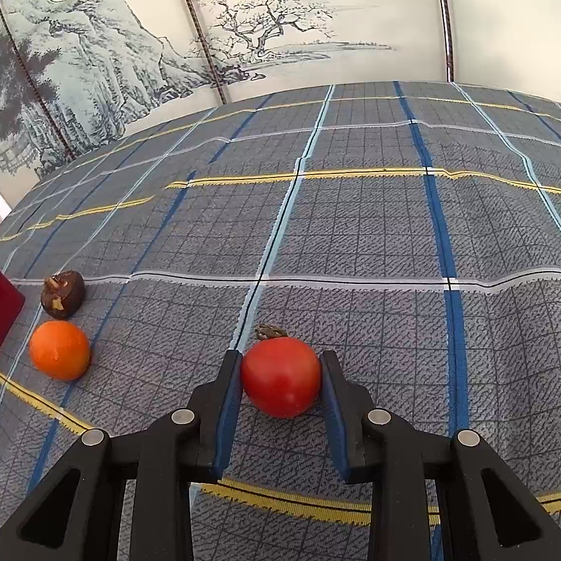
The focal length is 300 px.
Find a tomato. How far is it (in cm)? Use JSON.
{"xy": [280, 377], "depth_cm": 10.5}
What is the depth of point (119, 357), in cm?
16.0
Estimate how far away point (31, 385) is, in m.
0.159
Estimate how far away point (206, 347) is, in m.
0.152
